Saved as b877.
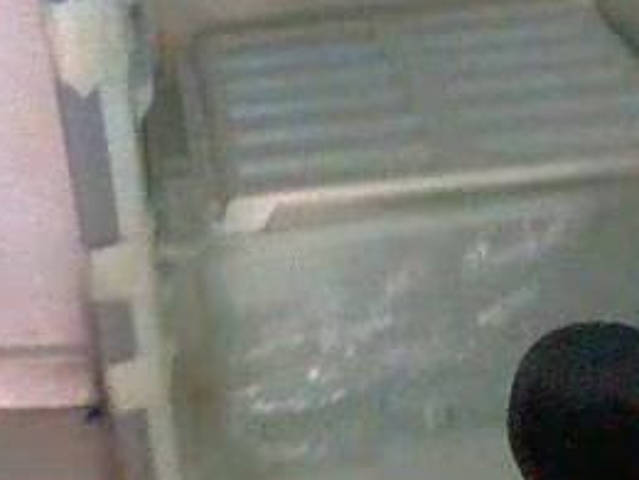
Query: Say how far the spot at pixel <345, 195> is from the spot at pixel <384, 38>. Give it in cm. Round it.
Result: 20
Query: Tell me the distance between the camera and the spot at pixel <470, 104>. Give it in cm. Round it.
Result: 66
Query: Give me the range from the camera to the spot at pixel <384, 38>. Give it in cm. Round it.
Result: 74
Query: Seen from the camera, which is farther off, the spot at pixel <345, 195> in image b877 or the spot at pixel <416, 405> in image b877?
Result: spot at pixel <416, 405> in image b877
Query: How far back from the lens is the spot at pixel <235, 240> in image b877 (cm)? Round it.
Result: 59
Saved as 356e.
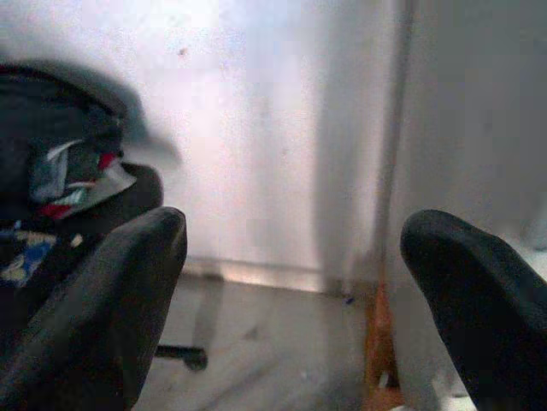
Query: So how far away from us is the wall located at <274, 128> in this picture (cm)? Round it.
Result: 69
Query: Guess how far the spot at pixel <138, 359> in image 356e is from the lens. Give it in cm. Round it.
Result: 7
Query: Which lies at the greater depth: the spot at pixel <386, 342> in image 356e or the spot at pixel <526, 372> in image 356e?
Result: spot at pixel <386, 342> in image 356e
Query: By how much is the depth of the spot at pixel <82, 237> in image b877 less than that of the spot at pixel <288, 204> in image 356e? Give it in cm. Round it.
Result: 33
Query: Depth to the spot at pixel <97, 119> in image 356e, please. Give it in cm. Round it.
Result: 60
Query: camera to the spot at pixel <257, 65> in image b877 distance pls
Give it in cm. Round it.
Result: 72
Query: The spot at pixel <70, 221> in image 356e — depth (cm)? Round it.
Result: 55
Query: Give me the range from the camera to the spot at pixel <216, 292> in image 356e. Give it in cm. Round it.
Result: 100
